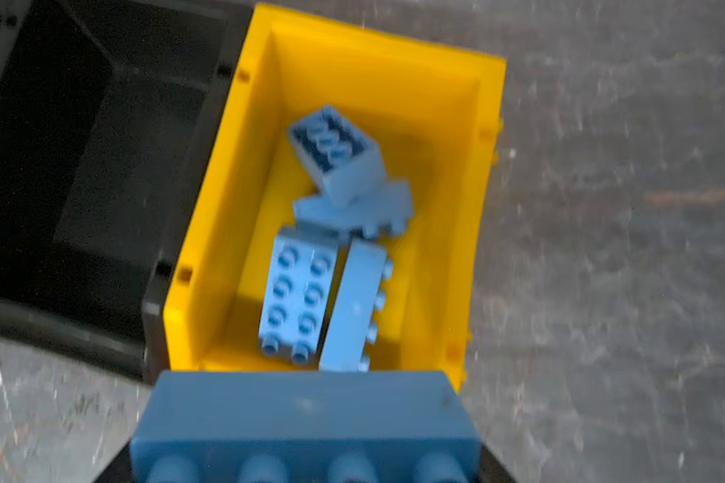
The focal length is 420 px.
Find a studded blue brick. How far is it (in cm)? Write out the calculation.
Position in the image: (383, 212)
Edges: (306, 225), (413, 205)
Apparent span = sqrt((413 - 306)**2 + (225 - 205)**2) = 109 px
True span ~ 5.7 cm
Distance = focal length * true span / apparent span = 420 * 5.7 / 109 = 22.0 cm
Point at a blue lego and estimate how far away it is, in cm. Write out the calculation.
Position in the image: (338, 151)
Edges: (308, 173), (366, 135)
Apparent span = sqrt((366 - 308)**2 + (173 - 135)**2) = 69 px
True span ~ 3.5 cm
Distance = focal length * true span / apparent span = 420 * 3.5 / 69 = 21.3 cm
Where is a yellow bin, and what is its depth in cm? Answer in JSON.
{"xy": [421, 94], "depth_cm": 21.1}
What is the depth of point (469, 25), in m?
0.280
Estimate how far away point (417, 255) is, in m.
0.245
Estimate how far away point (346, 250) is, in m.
0.229
